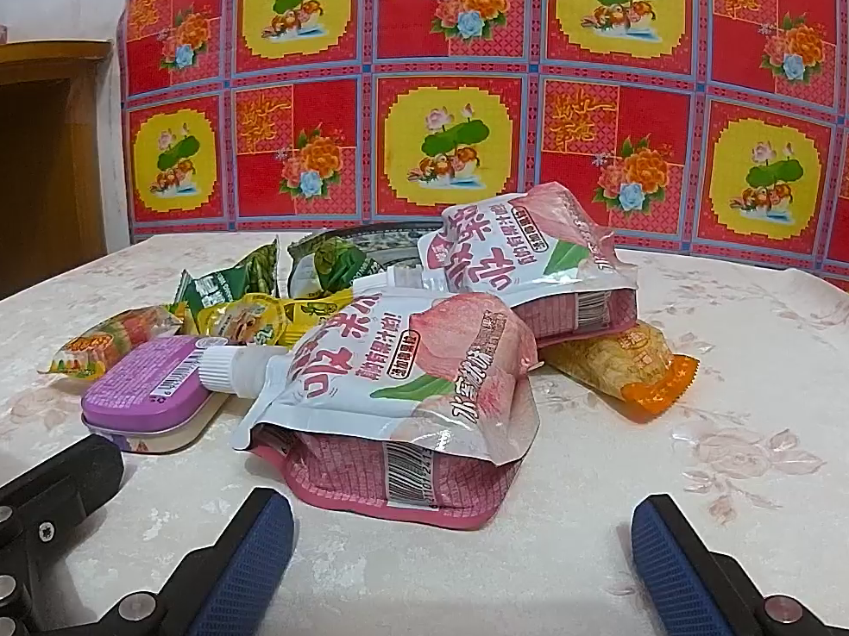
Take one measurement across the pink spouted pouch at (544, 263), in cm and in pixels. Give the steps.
True size ≈ 7.0 cm
Opposite edges: (426, 285), (614, 251)
Size in pixels = √((614 - 426)² + (285 - 251)²) = 191 px
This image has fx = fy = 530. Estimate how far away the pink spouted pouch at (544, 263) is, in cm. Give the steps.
Depth = focal length · true size / size in pixels = 530 · 7.0 / 191 = 19.4 cm
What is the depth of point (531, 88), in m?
0.413
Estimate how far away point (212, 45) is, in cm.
41.9
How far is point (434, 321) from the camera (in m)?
0.154
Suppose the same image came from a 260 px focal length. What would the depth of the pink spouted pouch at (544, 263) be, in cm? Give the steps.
Depth = focal length · true size / size in pixels = 260 · 7.0 / 191 = 9.5 cm
